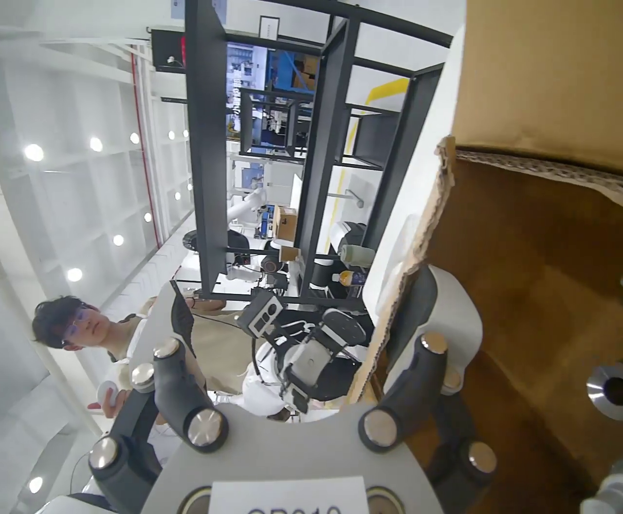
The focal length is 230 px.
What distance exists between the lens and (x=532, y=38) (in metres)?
0.091

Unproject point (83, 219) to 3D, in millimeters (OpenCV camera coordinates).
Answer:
(-3360, -513, 3420)

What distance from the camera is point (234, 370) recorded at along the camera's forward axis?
769 millimetres

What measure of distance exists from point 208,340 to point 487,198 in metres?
0.853

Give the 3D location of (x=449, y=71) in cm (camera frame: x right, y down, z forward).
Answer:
(24.7, -31.2, 38.0)

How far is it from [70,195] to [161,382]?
4.615 metres

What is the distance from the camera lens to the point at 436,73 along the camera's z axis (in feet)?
2.230

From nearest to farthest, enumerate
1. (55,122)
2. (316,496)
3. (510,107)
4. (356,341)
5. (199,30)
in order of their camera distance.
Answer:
(316,496), (510,107), (356,341), (199,30), (55,122)

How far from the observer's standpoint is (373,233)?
3.231 feet

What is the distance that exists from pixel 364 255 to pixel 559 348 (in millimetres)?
713

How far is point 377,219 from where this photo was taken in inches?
37.74

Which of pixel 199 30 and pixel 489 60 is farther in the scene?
pixel 199 30

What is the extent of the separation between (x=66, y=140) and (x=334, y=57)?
14.065ft

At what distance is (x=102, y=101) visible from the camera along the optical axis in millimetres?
3414

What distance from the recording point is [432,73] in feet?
2.285

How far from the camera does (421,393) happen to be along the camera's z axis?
0.202 ft

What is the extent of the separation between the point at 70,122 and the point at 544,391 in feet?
15.984

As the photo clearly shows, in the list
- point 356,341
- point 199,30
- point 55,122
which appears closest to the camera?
point 356,341

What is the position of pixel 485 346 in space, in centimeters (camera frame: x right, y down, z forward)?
(21.1, 11.0, 26.9)

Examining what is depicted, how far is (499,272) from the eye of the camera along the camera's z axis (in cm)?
21.6

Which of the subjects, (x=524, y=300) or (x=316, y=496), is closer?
(x=316, y=496)

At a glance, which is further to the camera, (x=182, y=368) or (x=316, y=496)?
(x=182, y=368)

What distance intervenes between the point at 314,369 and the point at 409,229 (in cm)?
33.1
